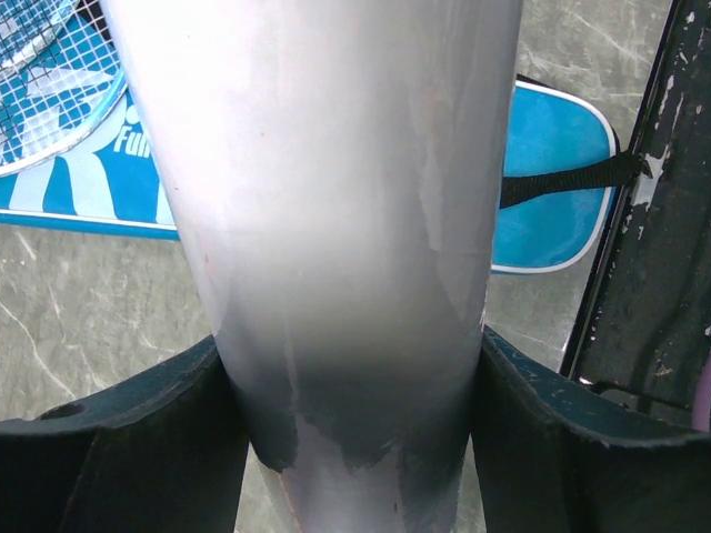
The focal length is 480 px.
Question: I want to know how far pixel (x=122, y=148) is from the camera. Answer in m. A rough figure will do. Leave out the unit.
Answer: 0.33

Question: Looking at this photo, is pixel (x=517, y=386) farther from the camera than pixel (x=176, y=99)? True or false?
Answer: true

Question: What's the depth of pixel (x=679, y=314) in this frame (m)? A rough figure will do. Leave out the unit.
Answer: 0.26

Question: Please tell me the depth of pixel (x=577, y=243) as seen from the camera. Answer in m. A rough figure will do. Leave out the unit.
Answer: 0.25

Question: Estimate the distance between the camera and pixel (x=242, y=179). Answer in m. A rough figure will do. Leave out the unit.
Answer: 0.07

Question: I'd like the distance from the camera to pixel (x=622, y=133). Answer in m. A rough figure will do. Leave out the unit.
Answer: 0.27

Question: In the actual world, pixel (x=517, y=386) is how far from pixel (x=622, y=133) (m)? A rough figure will do. Leave out the unit.
Answer: 0.24

